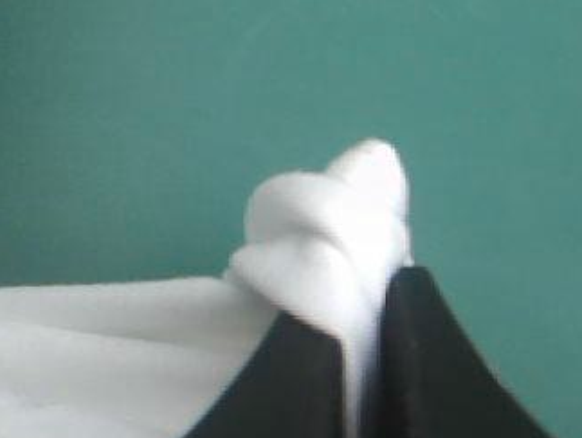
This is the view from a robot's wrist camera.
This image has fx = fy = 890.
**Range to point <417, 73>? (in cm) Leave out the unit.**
36

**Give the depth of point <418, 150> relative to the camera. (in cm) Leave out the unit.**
36

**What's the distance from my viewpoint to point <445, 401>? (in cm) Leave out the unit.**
9

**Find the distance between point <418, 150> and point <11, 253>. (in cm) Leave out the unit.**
16

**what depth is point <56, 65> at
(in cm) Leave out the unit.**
35

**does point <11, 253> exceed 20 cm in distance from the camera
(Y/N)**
Y

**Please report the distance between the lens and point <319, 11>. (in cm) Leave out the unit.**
36

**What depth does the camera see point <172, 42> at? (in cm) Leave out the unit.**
35

